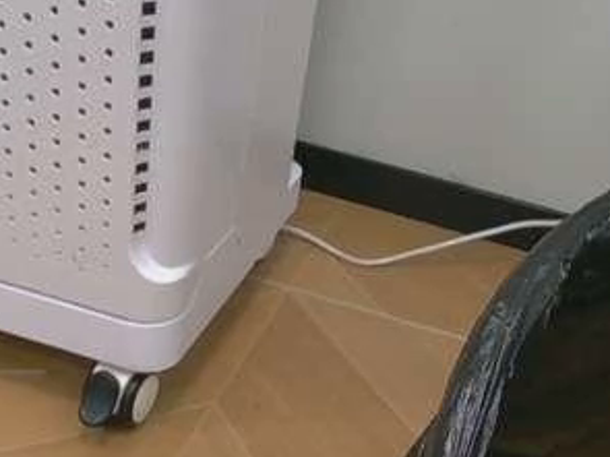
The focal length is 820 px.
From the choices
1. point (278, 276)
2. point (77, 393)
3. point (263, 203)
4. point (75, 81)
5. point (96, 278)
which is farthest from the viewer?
point (278, 276)

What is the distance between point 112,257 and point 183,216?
0.178 feet

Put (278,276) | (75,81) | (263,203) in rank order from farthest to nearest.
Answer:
(278,276) → (263,203) → (75,81)

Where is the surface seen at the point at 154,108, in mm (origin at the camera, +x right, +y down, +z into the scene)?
(-90, -71, 514)

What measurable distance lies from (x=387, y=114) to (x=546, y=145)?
18.9 centimetres

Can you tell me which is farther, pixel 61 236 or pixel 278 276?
pixel 278 276

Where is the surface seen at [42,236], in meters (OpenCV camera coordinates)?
(-0.175, 0.007, 0.568)

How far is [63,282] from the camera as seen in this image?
1.901 feet

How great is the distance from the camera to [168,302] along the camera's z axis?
57.5cm

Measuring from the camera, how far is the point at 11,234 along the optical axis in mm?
574

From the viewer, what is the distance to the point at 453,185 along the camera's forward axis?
38.62 inches

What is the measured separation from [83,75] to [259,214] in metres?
0.252

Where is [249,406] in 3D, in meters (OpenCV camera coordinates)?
(-0.046, 0.147, 0.670)

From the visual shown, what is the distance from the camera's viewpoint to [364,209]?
3.337 feet

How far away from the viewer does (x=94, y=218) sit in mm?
549

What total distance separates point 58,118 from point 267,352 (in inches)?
11.89

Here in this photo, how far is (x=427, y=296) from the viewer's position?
2.849 ft

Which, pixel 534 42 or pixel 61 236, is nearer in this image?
pixel 61 236

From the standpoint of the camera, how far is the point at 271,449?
62.5 cm

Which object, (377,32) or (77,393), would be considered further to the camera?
(377,32)

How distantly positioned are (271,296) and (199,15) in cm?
37.9

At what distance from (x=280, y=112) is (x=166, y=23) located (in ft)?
0.759

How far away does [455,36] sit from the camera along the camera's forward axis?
0.921m
